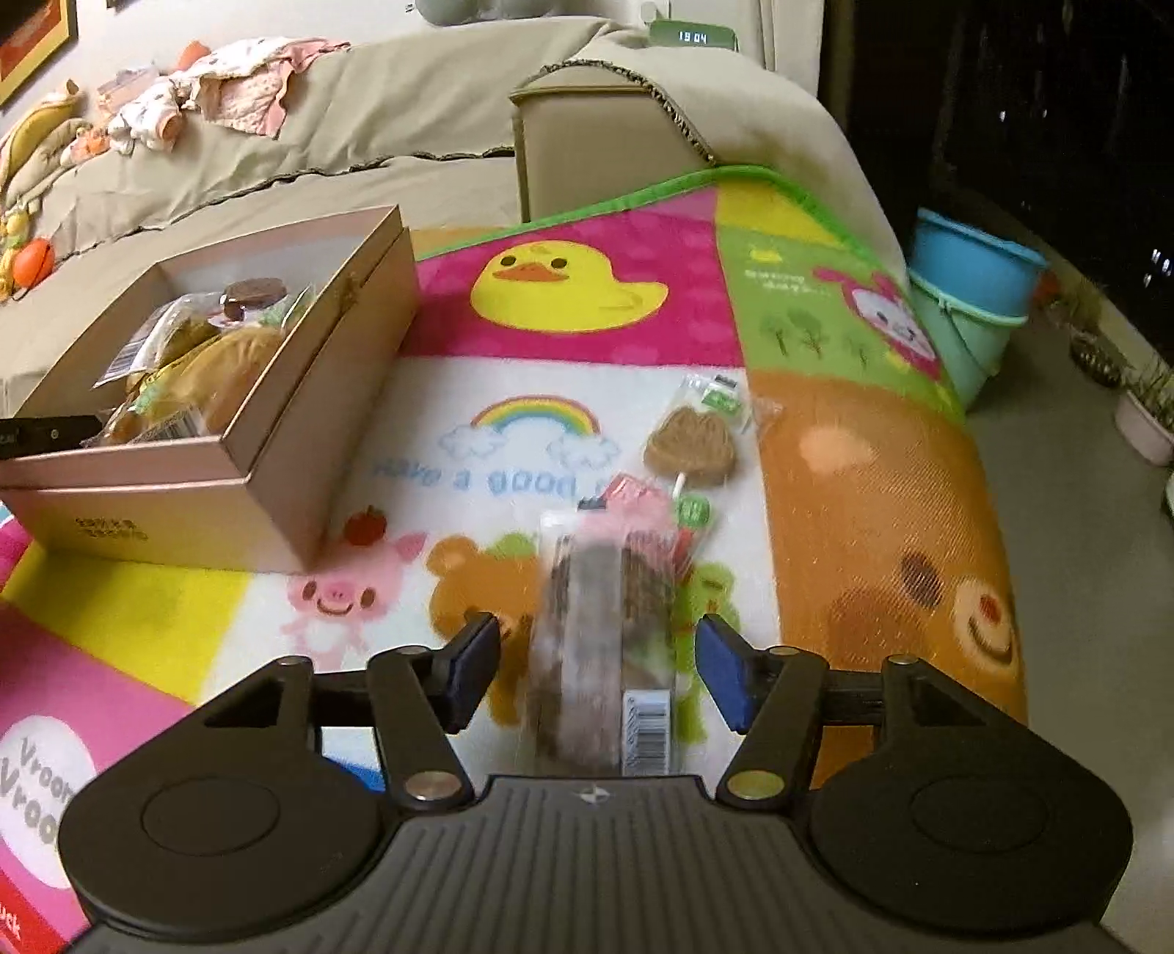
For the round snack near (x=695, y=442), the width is 35 mm.
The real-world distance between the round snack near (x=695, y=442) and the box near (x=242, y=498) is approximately 170 mm.
